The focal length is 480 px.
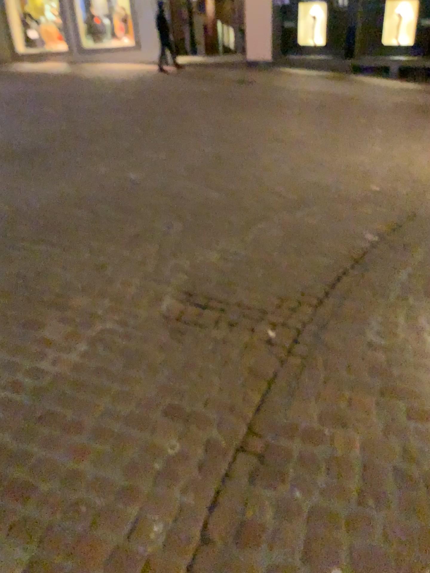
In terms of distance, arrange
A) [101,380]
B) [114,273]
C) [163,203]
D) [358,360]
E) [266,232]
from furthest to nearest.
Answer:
1. [163,203]
2. [266,232]
3. [114,273]
4. [358,360]
5. [101,380]

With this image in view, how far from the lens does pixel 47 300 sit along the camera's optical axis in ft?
8.23

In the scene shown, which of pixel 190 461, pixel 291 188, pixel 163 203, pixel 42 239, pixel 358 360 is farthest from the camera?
pixel 291 188

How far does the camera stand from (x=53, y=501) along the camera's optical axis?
55.7 inches

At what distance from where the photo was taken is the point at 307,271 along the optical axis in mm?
2969

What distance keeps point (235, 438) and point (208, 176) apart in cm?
349

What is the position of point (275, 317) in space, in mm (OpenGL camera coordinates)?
(312, -191, -2439)

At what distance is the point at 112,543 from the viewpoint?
1.30 meters

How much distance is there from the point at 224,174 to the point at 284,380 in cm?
325

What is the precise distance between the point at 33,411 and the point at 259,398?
844 mm

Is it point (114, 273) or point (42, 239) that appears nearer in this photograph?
point (114, 273)

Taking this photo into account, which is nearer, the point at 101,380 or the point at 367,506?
the point at 367,506

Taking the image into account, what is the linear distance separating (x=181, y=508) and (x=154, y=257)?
6.10 feet

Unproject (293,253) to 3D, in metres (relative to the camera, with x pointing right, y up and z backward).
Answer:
(0.53, 0.18, -3.22)

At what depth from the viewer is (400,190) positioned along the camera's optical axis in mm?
4691

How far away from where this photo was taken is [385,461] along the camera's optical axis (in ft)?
5.07

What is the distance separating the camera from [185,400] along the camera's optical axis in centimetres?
184

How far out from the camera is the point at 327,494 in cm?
144

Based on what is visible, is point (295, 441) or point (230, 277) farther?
point (230, 277)

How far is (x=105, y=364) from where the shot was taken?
2025 millimetres

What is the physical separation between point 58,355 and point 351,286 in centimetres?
166

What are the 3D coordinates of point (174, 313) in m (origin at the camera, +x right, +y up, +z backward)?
(-0.20, -0.17, -2.44)

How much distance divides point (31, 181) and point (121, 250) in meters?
1.91
